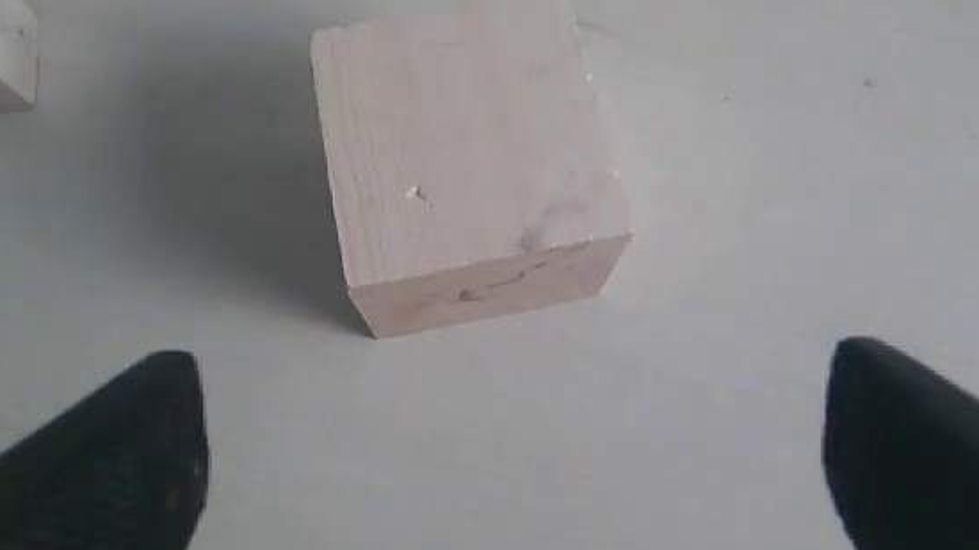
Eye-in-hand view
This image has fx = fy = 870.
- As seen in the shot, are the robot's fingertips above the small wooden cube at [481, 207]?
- No.
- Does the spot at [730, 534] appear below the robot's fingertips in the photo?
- Yes.
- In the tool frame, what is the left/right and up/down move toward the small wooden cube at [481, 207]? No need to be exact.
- The alignment correction needed for the small wooden cube at [481, 207] in the gripper's frame is 7 mm to the left and 22 mm down.
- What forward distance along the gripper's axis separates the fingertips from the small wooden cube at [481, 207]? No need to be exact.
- It's 123 mm.
